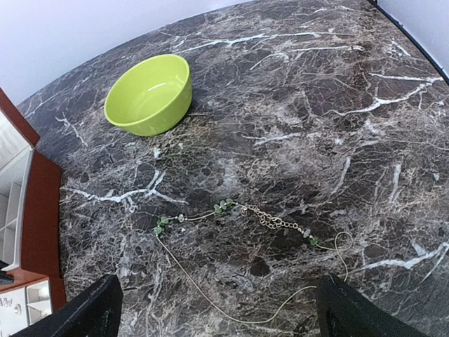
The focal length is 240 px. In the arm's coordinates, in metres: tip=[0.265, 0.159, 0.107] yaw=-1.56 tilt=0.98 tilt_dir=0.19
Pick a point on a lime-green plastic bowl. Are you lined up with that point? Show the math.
Lime-green plastic bowl: pixel (149, 100)
Where the gripper would land, going straight down: (251, 290)
Error right in the image ≈ -0.119 m
Error up in the image ≈ 0.227 m
Image right, in the arm's axes = (cos(yaw), sin(yaw)) = (cos(-1.56), sin(-1.56)) = (0.011, -1.000)
Image up, in the arm's axes = (-sin(yaw), cos(yaw)) = (1.000, 0.011)
Move = error right × image right + error up × image up = -0.119 × (0.011, -1.000) + 0.227 × (1.000, 0.011) = (0.226, 0.121) m
Goal = tip + move = (0.265, 0.159) + (0.226, 0.121) = (0.491, 0.280) m
Length of the move = √(0.226² + 0.121²) = 0.256 m
Lined up (within 0.02 m)? 0.256 ≥ 0.02, so no
